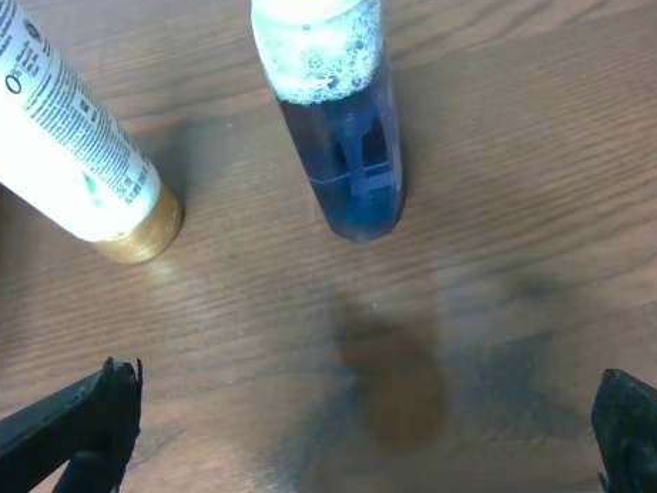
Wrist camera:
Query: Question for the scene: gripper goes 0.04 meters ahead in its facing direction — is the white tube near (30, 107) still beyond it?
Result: Yes
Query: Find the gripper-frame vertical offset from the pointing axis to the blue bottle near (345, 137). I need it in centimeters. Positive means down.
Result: -3.4
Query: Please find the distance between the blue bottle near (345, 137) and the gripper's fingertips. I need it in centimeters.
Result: 9.8
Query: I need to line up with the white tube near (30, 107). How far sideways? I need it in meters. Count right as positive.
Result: -0.118
